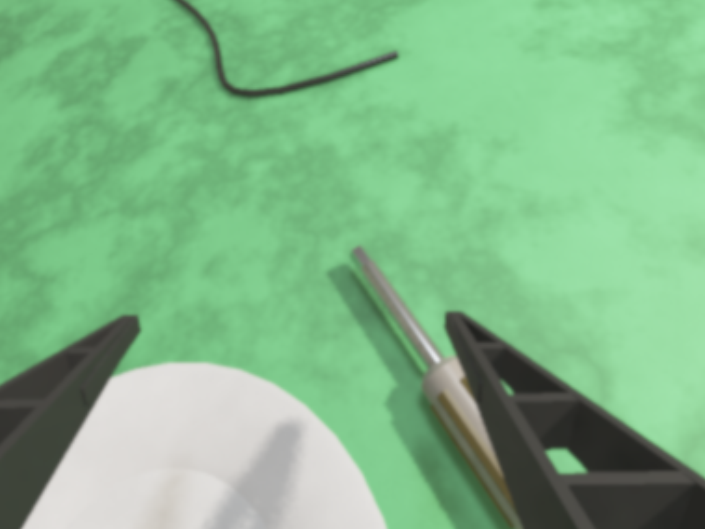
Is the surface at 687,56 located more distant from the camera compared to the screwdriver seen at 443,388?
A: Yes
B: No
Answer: A
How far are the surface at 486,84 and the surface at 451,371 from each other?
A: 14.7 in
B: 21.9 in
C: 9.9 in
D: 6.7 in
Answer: D
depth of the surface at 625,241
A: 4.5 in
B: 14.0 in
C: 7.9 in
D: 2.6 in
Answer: C
